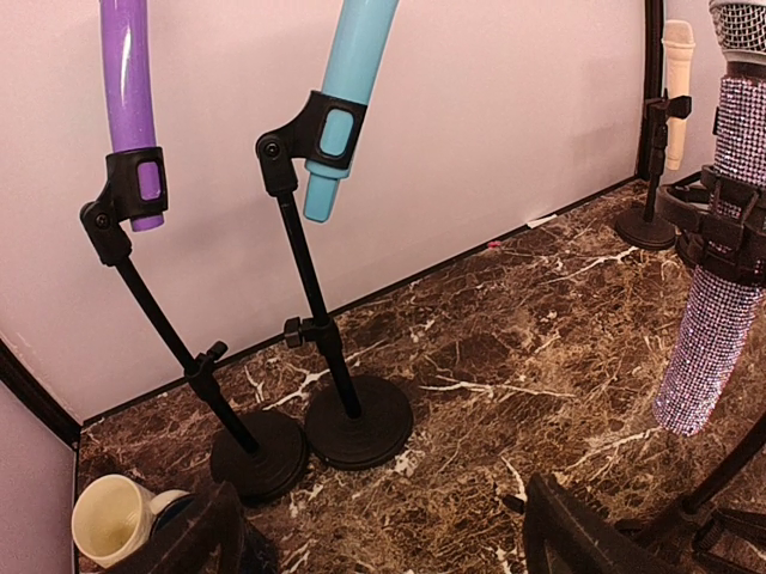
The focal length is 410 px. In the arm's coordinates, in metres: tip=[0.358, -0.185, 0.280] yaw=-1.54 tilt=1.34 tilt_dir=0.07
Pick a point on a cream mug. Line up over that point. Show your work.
Cream mug: pixel (115, 513)
Spot straight below the gripper: below the picture
Gap right in the picture ≈ -0.302 m
Gap up in the picture ≈ 0.070 m
Picture right, in the arm's axes = (cos(yaw), sin(yaw)) = (cos(-1.54), sin(-1.54)) = (0.031, -1.000)
Picture up, in the arm's axes = (-sin(yaw), cos(yaw)) = (1.000, 0.031)
Move = gap right × picture right + gap up × picture up = -0.302 × (0.031, -1.000) + 0.070 × (1.000, 0.031) = (0.061, 0.304) m
New position = tip + move = (0.358, -0.185) + (0.061, 0.304) = (0.419, 0.119) m
Distance to move = √(0.061² + 0.304²) = 0.310 m
Lined up before the move (within 0.02 m)? 0.310 ≥ 0.02, so no
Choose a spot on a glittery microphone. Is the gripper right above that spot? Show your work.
Glittery microphone: pixel (722, 305)
Spot straight below the gripper: below the picture
Gap right in the picture ≈ 0.153 m
Gap up in the picture ≈ 0.064 m
Picture right, in the arm's axes = (cos(yaw), sin(yaw)) = (cos(-1.54), sin(-1.54)) = (0.031, -1.000)
Picture up, in the arm's axes = (-sin(yaw), cos(yaw)) = (1.000, 0.031)
Move = gap right × picture right + gap up × picture up = 0.153 × (0.031, -1.000) + 0.064 × (1.000, 0.031) = (0.069, -0.151) m
New position = tip + move = (0.358, -0.185) + (0.069, -0.151) = (0.427, -0.336) m
Distance to move = √(0.069² + (-0.151)²) = 0.166 m
Lined up (within 0.02 m)? 0.166 ≥ 0.02, so no
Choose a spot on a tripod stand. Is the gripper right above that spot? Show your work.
Tripod stand: pixel (259, 453)
Spot straight below the gripper: below the picture
Gap right in the picture ≈ -0.168 m
Gap up in the picture ≈ 0.165 m
Picture right, in the arm's axes = (cos(yaw), sin(yaw)) = (cos(-1.54), sin(-1.54)) = (0.031, -1.000)
Picture up, in the arm's axes = (-sin(yaw), cos(yaw)) = (1.000, 0.031)
Move = gap right × picture right + gap up × picture up = -0.168 × (0.031, -1.000) + 0.165 × (1.000, 0.031) = (0.160, 0.173) m
New position = tip + move = (0.358, -0.185) + (0.160, 0.173) = (0.518, -0.012) m
Distance to move = √(0.160² + 0.173²) = 0.236 m
Lined up (within 0.02 m)? 0.236 ≥ 0.02, so no
